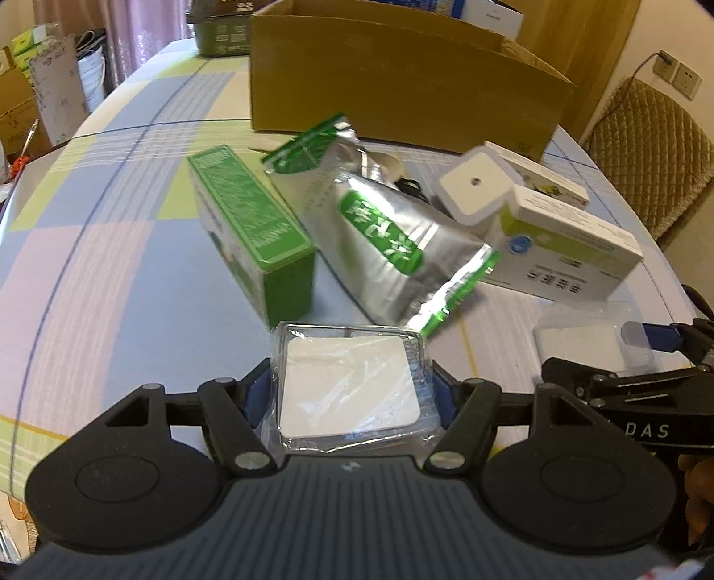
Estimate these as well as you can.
How far are point (213, 332) and point (346, 225) from each other (centimetres)? 10.0 cm
Depth ordering question: the green box at (250, 223) in front of the silver pouch at (384, 241) relative to the camera? yes
What's the distance from my viewpoint to the pastel checked tablecloth at (89, 277) (centimetres)? 18.5 cm
Is it more than 60 cm from the camera to point (157, 168)? no
